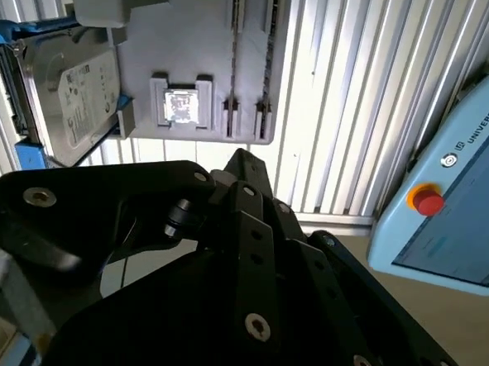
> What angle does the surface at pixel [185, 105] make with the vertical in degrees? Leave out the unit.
88
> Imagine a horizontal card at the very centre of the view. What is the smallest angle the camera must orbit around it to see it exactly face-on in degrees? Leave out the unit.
33
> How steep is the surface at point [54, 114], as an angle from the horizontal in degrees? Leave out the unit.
86
